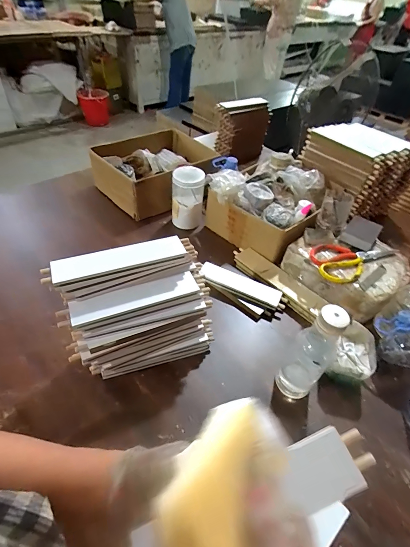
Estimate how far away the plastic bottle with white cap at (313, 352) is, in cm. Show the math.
Opposite edges: (340, 306), (288, 399)
Actual size ≈ 16.9 cm
Apparent size = √((340 - 288)² + (399 - 306)²) = 107 px
Focal length ≈ 300 px
Depth = focal length · actual size / apparent size = 300 · 16.9 / 107 = 47.4 cm
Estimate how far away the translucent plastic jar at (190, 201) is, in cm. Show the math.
Opposite edges: (188, 165), (188, 230)
Actual size ≈ 18.3 cm
Apparent size = 230 - 165 = 65 px
Depth = focal length · actual size / apparent size = 300 · 18.3 / 65 = 84.5 cm
